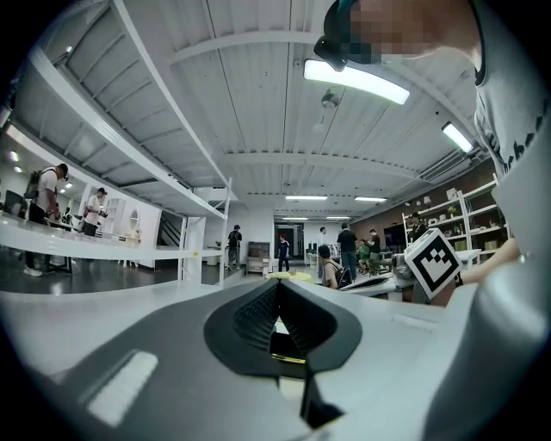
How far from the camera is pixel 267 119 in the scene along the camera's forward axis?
5.373ft

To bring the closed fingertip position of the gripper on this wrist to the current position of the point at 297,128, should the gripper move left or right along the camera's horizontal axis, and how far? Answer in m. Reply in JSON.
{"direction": "right", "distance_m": 0.331}

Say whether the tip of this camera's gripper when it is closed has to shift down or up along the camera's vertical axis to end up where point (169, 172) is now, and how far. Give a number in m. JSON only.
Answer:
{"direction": "up", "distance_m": 0.547}

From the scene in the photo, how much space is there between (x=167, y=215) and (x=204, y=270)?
8.110 ft

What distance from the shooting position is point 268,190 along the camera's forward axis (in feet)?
12.740

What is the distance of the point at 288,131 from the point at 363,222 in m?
5.137

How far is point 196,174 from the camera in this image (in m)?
1.281

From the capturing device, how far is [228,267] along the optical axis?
3901 mm

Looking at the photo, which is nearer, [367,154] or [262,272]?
[367,154]

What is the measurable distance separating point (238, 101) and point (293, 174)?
198.7 cm

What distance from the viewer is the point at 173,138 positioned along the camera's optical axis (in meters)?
0.750

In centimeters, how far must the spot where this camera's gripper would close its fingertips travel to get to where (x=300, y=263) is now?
564.0

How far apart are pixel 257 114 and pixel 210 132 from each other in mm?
816

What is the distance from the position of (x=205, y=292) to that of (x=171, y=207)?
2.996 feet

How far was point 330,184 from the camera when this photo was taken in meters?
3.424

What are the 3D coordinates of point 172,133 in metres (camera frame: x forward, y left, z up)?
(0.709, 0.762, 0.611)

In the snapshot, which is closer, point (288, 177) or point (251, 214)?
point (288, 177)

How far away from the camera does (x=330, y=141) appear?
200.5cm

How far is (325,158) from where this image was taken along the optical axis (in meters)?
2.341

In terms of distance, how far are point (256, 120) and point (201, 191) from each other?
133.2cm

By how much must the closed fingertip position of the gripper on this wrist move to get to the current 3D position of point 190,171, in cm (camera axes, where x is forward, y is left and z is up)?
(111.5, 93.5, 54.1)

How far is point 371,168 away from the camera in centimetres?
234.7

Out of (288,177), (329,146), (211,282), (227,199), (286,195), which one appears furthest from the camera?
(286,195)

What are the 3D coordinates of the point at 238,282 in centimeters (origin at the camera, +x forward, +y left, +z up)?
(340.8, 105.8, -188.2)

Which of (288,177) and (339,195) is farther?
(339,195)

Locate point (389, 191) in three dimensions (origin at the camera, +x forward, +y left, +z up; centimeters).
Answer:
(351.6, -383.6, 84.1)

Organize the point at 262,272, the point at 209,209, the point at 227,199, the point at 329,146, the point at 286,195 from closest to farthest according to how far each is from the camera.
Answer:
the point at 209,209 → the point at 227,199 → the point at 329,146 → the point at 286,195 → the point at 262,272
